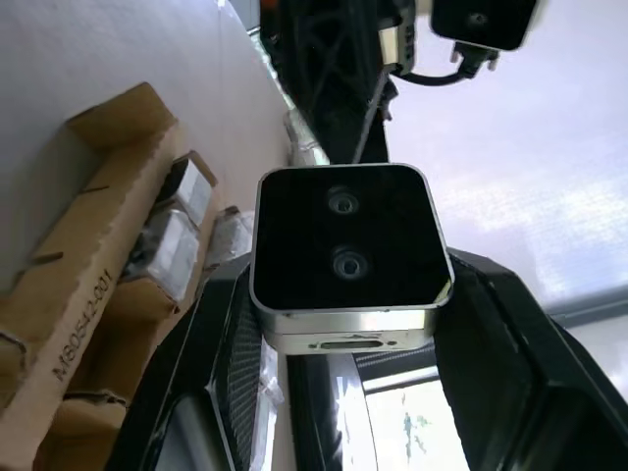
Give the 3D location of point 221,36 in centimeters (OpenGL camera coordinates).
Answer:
(-11.2, 24.9, -48.6)

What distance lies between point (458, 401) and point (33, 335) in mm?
120

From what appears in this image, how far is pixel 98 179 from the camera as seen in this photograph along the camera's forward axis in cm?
18.9

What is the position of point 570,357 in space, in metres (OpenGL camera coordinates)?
(0.041, -0.020, -0.061)

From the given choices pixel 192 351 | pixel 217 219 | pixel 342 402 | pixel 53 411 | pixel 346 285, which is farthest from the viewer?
pixel 342 402

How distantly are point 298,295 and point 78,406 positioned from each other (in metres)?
0.086

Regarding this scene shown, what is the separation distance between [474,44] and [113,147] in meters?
0.188

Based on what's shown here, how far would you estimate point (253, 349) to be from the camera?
8.2cm

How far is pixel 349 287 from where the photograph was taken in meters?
0.083

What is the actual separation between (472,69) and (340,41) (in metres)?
0.097

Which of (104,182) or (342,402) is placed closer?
(104,182)

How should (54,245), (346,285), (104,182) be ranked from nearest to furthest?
(346,285)
(54,245)
(104,182)

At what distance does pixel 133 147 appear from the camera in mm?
209

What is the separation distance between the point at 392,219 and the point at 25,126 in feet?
0.574

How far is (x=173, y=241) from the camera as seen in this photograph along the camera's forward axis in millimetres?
176

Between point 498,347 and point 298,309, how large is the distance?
0.122 feet

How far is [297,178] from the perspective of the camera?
0.340 feet

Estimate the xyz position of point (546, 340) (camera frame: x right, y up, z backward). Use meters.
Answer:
(0.038, -0.017, -0.062)

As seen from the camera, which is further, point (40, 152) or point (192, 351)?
point (40, 152)

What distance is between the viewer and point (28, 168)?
16.8cm

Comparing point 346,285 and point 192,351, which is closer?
point 192,351

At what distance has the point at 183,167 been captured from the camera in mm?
211

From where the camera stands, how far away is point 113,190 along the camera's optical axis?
17.6 cm
